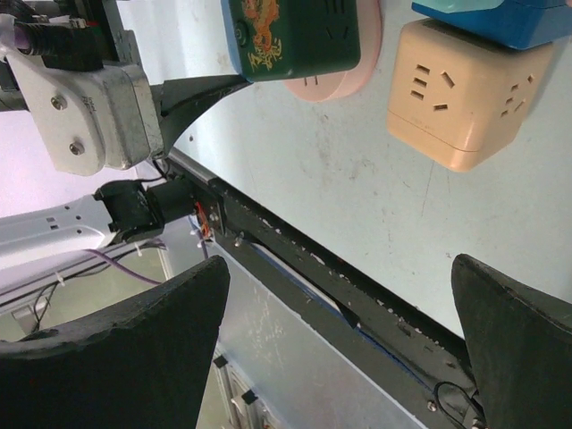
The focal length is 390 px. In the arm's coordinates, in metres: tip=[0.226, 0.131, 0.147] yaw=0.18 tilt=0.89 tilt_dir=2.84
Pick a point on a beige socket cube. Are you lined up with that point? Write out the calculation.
Beige socket cube: pixel (466, 80)
Where the gripper would land if lowered straight down: (511, 165)
Gap right in the image ≈ 0.000 m
Gap up in the image ≈ 0.058 m
Image right, in the arm's axes = (cos(yaw), sin(yaw)) = (cos(0.18), sin(0.18)) = (0.984, 0.179)
Image up, in the arm's axes = (-sin(yaw), cos(yaw)) = (-0.179, 0.984)
Move = gap right × image right + gap up × image up = 0.000 × (0.984, 0.179) + 0.058 × (-0.179, 0.984) = (-0.010, 0.057) m
Target = tip + move = (0.226, 0.131) + (-0.010, 0.057) = (0.216, 0.188) m
Length of the move = √((-0.010)² + 0.057²) = 0.058 m
Lined up (within 0.02 m)? 0.058 ≥ 0.02, so no
